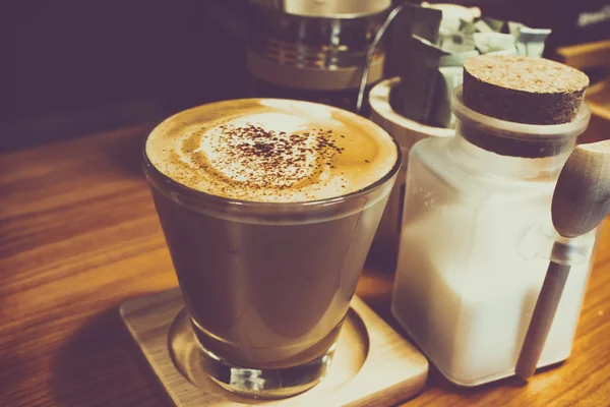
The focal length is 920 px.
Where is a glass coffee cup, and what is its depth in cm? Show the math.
Pixel: (268, 231)
Opposite edges: (264, 396), (272, 101)
Size in pixels = √((272 - 264)² + (396 - 101)²) = 295 px
Physical size ≈ 10.3 cm
Depth = focal length × physical size / size in pixels = 920 × 10.3 / 295 = 32.1 cm
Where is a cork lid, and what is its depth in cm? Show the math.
Pixel: (523, 89)
Opposite edges: (464, 81), (584, 97)
Size in pixels = √((584 - 464)² + (97 - 81)²) = 121 px
Physical size ≈ 4.3 cm
Depth = focal length × physical size / size in pixels = 920 × 4.3 / 121 = 32.7 cm
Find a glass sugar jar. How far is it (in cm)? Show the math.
Pixel: (485, 243)
Opposite edges: (471, 384), (497, 119)
Size in pixels = √((497 - 471)² + (384 - 119)²) = 266 px
Physical size ≈ 10.1 cm
Depth = focal length × physical size / size in pixels = 920 × 10.1 / 266 = 34.9 cm
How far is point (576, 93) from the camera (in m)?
0.33
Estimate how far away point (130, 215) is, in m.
0.46
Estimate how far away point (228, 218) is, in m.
0.30
